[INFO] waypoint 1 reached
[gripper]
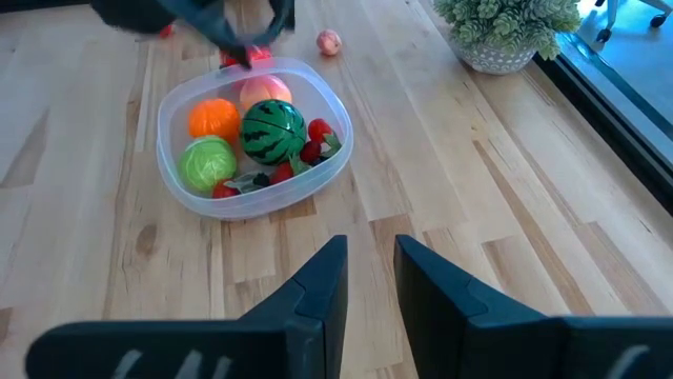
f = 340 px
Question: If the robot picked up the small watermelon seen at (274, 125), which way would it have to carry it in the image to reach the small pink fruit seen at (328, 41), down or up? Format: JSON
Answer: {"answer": "up"}

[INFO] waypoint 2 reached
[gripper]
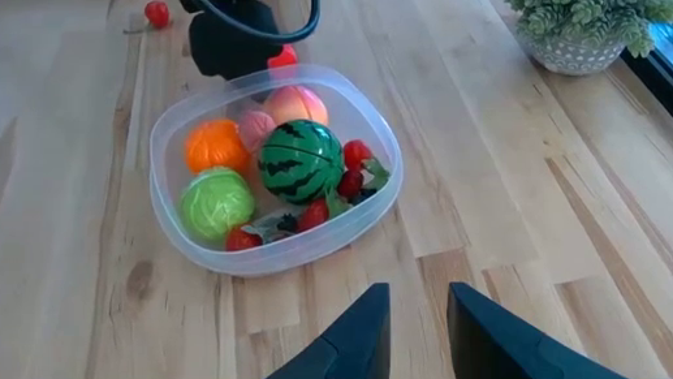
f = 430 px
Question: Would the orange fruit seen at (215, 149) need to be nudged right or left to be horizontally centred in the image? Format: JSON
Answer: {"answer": "right"}

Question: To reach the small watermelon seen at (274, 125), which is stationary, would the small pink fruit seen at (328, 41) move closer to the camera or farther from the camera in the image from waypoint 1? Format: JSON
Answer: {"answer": "closer"}

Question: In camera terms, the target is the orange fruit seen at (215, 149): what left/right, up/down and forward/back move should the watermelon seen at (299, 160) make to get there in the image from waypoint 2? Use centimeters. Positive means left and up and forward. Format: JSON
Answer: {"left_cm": 6.9, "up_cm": 1.4, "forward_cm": 3.1}

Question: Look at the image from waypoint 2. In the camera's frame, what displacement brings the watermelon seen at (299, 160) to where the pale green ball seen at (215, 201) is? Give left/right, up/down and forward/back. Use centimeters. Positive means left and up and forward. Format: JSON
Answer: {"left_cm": 6.0, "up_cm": -2.6, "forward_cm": 0.8}

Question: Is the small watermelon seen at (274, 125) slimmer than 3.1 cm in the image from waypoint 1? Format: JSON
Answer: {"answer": false}

